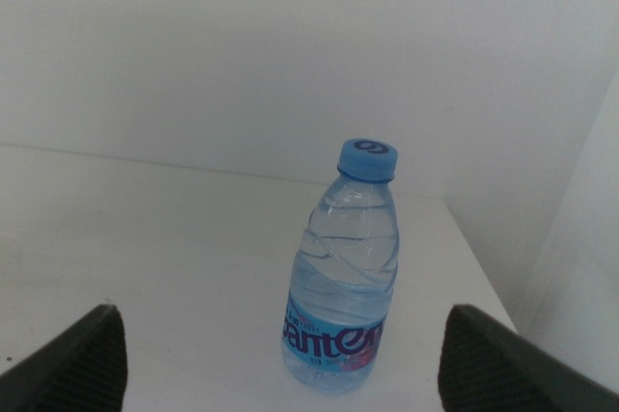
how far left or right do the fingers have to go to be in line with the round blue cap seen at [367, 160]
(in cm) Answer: 5.2 centimeters to the right
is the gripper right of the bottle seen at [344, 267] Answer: no
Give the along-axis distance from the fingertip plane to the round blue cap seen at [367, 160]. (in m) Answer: 0.171 meters
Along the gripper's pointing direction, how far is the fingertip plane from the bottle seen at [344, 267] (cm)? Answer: 17.2 centimeters
